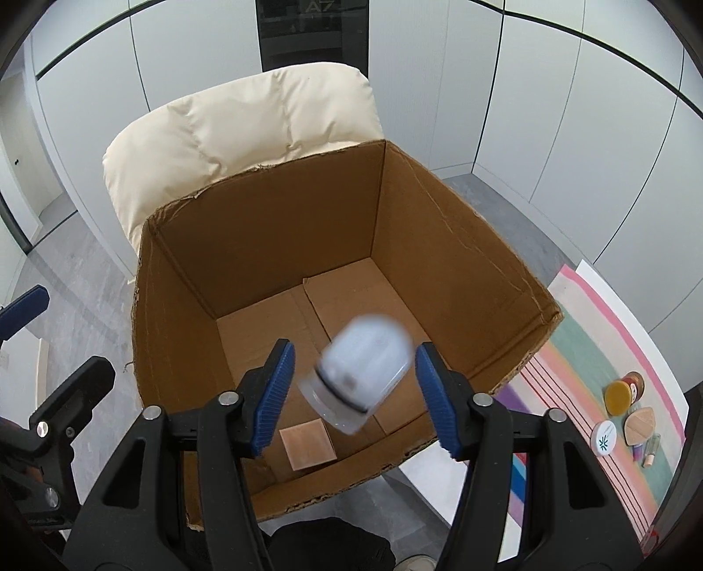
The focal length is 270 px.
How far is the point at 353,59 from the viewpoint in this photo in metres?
0.717

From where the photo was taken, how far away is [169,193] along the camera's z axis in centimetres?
34.1

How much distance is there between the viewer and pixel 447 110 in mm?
1046

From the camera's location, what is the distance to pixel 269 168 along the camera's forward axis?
256 mm

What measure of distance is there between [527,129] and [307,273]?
1287 mm

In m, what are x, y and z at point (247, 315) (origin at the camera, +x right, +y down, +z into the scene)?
(-0.161, 0.059, 0.392)

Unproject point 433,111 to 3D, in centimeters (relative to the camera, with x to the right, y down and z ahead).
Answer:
(36.3, -74.9, 102.0)

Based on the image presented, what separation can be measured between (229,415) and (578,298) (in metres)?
0.542

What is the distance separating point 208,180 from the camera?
0.399 metres

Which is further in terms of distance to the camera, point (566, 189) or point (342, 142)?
point (566, 189)

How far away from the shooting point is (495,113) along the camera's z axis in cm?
108.6

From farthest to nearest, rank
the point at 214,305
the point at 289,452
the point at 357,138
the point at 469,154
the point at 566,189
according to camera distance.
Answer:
1. the point at 469,154
2. the point at 566,189
3. the point at 357,138
4. the point at 214,305
5. the point at 289,452

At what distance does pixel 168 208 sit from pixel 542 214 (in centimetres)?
147.6

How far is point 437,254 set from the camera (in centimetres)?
30.2

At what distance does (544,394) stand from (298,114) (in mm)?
593

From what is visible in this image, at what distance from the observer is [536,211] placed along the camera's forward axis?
1140 mm
